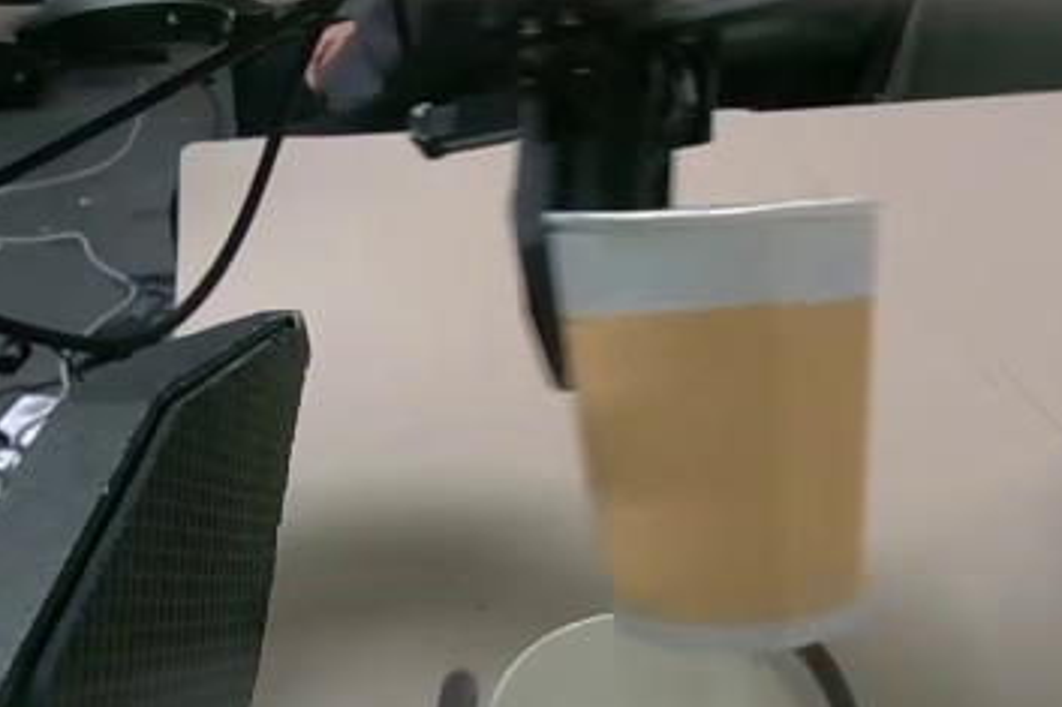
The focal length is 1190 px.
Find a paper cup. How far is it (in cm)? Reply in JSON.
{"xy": [717, 326], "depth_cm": 24.2}
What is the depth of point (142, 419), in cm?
7.4
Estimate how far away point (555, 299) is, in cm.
28.9
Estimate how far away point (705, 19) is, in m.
0.29
